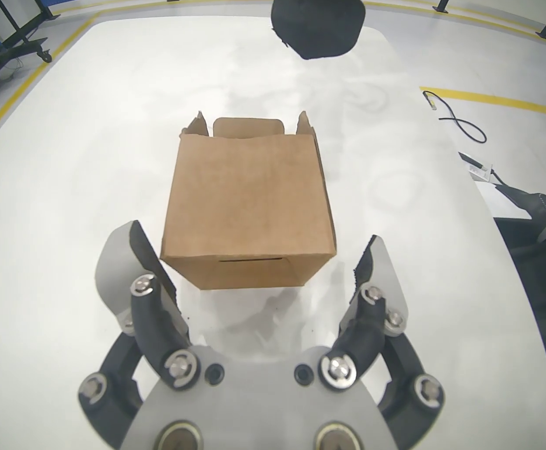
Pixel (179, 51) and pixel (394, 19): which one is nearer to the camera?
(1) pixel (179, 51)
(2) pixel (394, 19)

(1)

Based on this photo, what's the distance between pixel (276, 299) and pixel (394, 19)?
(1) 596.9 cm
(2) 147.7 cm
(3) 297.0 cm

(3)

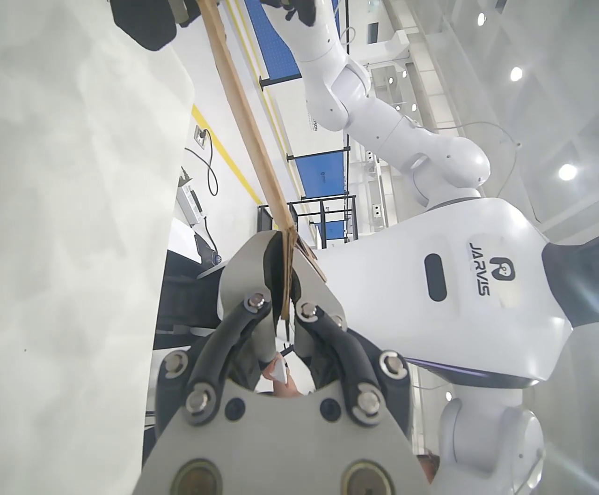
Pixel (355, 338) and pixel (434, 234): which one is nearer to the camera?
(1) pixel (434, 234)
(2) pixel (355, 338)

(2)

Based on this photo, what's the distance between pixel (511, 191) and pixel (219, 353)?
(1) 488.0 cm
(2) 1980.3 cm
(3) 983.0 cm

(1)

